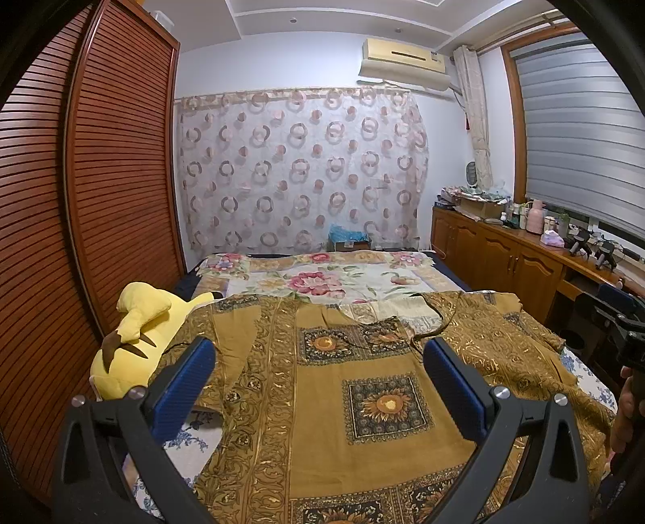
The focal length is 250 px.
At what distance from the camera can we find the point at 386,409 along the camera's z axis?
247 millimetres

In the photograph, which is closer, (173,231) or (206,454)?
(206,454)

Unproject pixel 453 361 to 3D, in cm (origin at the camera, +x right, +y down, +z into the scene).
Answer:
(5.2, 3.6, 8.3)

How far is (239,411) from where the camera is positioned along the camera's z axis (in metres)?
0.22

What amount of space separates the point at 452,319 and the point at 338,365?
0.774ft

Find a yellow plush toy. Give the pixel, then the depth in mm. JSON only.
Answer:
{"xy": [137, 343], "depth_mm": 437}

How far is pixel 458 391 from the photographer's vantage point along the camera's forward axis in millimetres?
73

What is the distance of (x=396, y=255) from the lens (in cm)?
152.2

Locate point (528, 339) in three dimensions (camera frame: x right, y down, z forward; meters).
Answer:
(0.364, 0.123, 0.307)

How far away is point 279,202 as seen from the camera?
6.694 ft

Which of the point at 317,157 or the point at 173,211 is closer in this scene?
the point at 173,211

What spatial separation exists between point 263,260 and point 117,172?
96.6 cm

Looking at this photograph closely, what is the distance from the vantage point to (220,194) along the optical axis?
1.96 meters

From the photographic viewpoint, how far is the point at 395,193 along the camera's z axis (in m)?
2.08

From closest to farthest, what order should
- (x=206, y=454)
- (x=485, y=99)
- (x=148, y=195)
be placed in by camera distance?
(x=206, y=454) < (x=148, y=195) < (x=485, y=99)

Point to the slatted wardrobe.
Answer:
(101, 202)

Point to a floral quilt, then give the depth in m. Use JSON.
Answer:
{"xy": [331, 282], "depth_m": 1.204}

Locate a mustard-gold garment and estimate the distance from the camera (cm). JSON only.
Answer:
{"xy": [363, 403], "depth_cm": 25.7}

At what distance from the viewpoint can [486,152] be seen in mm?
1658

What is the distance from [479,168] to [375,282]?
1577 millimetres

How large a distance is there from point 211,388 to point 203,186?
207.3 cm
